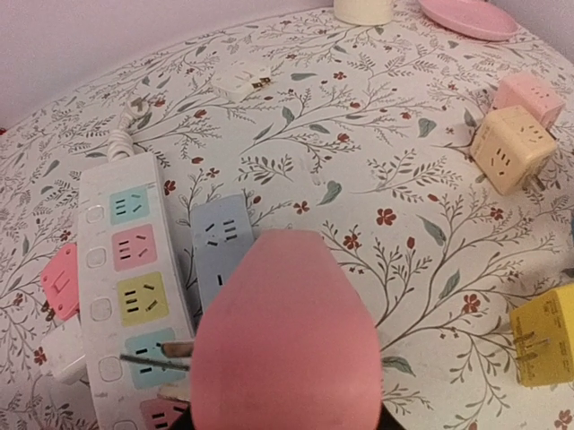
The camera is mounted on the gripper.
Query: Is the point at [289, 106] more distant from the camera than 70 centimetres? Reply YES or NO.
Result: NO
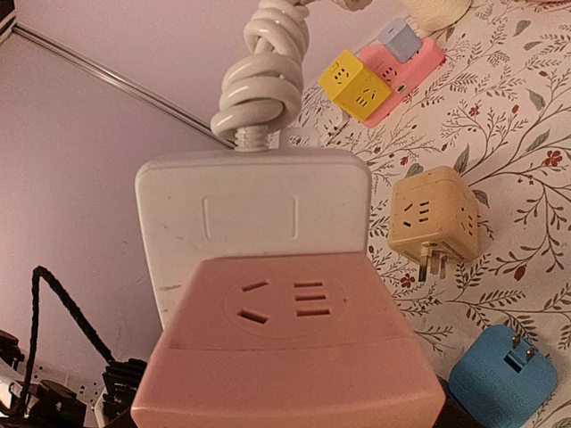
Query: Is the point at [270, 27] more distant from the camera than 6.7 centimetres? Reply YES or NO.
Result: YES
